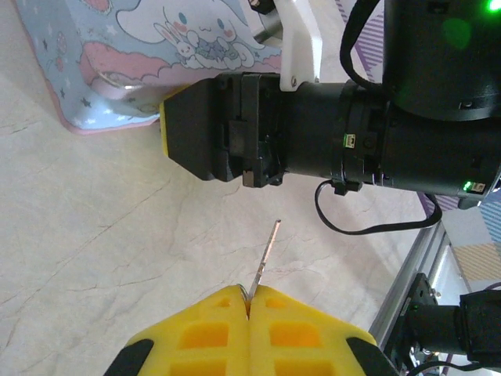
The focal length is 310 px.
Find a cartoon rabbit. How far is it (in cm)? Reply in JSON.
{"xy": [185, 54], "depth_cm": 19.3}
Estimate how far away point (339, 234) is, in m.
0.394
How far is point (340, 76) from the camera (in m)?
0.521
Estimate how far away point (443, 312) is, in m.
0.414
